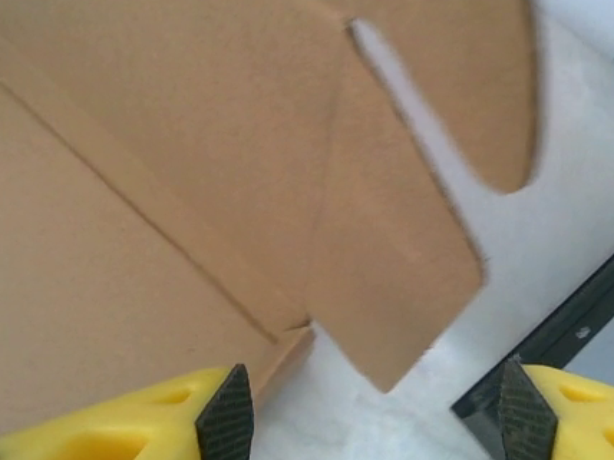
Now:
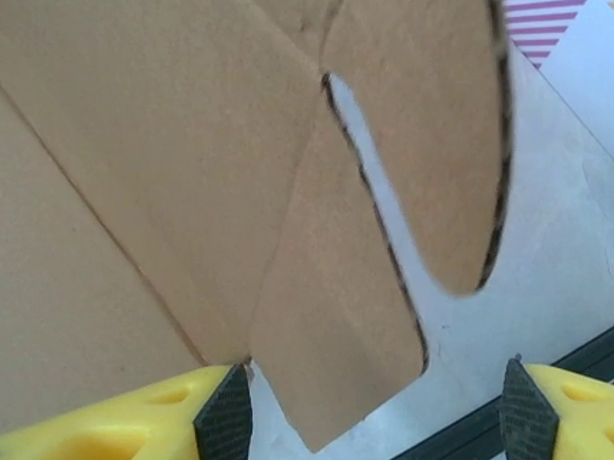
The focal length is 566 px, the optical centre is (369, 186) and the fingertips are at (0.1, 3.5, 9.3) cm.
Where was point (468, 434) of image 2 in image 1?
[538, 350]
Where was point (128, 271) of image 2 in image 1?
[179, 260]
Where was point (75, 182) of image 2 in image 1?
[114, 185]
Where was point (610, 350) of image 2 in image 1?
out of view
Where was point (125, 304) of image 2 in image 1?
[183, 291]
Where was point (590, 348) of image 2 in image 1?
out of view
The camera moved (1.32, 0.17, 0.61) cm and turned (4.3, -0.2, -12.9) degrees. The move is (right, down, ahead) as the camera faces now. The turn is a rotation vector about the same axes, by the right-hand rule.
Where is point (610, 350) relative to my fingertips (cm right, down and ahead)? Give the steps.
Same point in image 1: out of view, so can't triangulate
Depth ~ 27.1 cm
Right of the camera ~ 11.7 cm
Down from the camera ~ 7.9 cm
Offset = (right, down, depth) - fingertips = (11.7, 7.9, 27.1) - (0.1, 3.5, 9.3) = (11.6, 4.4, 17.8) cm
Would the fingertips close on that exact spot? no
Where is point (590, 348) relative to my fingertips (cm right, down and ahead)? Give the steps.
Same point in image 1: out of view, so can't triangulate
Depth ~ 27.1 cm
Right of the camera = (x - centre x) * depth / focal length = (590 - 369) * 27.1 / 566 = 10.6 cm
Down from the camera = (y - centre y) * depth / focal length = (348 - 186) * 27.1 / 566 = 7.8 cm
Offset = (right, down, depth) - fingertips = (10.6, 7.8, 27.1) - (0.1, 3.5, 9.3) = (10.5, 4.3, 17.8) cm
Would the fingertips close on that exact spot? no
